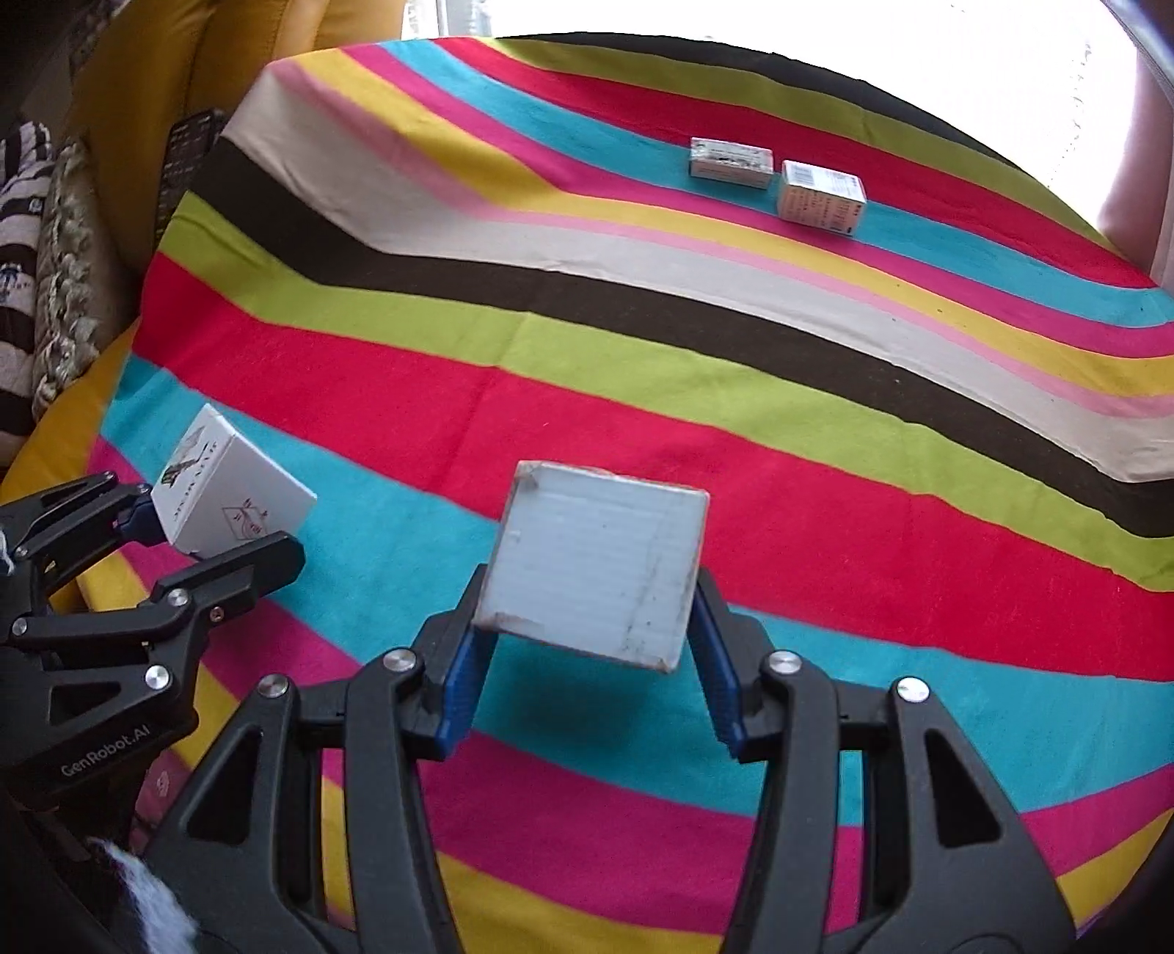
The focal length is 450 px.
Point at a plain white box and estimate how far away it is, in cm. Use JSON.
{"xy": [596, 555], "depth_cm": 9.8}
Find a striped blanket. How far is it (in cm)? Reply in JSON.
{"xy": [442, 263], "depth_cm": 22.7}
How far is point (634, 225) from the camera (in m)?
0.253
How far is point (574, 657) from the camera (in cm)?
11.4
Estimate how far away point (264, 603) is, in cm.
11.9
